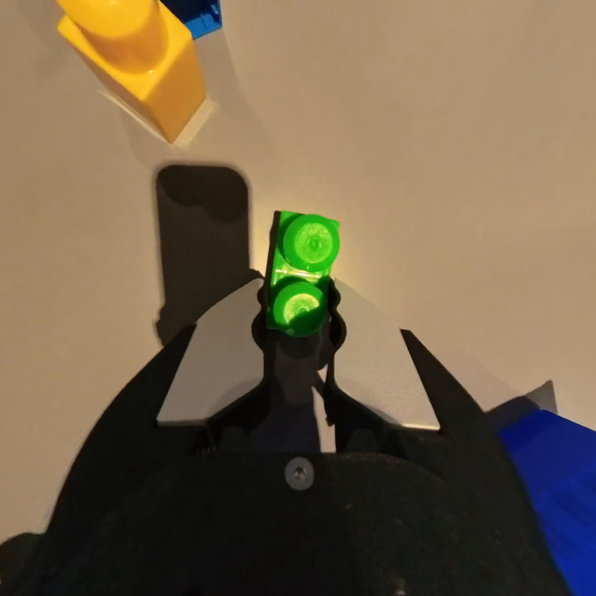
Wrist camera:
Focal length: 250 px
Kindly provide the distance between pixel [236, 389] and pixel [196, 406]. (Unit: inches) about 0.4 inches
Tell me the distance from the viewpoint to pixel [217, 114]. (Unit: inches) about 5.2 inches
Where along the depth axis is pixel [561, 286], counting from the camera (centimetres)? about 19.6 centimetres
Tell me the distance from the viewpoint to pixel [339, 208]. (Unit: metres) about 0.153 metres
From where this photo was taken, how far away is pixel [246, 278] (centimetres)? about 14.9 centimetres
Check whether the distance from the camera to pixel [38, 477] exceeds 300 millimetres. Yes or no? no
